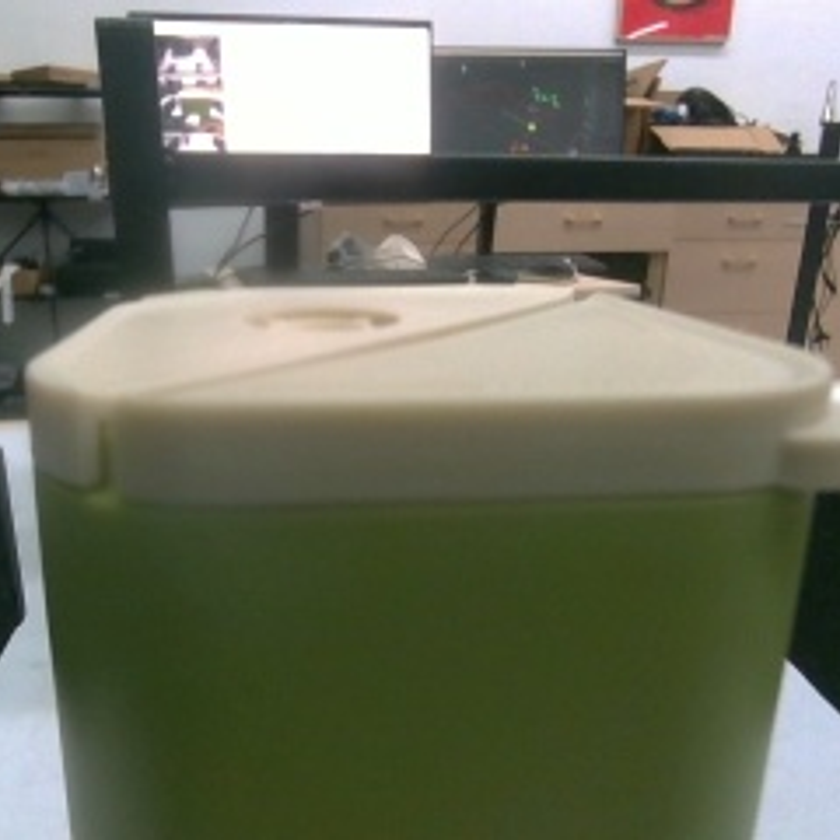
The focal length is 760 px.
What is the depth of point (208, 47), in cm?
146.9
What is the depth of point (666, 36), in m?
2.997
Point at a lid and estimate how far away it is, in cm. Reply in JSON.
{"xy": [288, 421], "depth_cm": 4.5}
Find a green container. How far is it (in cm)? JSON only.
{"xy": [425, 505], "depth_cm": 4.7}
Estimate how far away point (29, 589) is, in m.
0.282
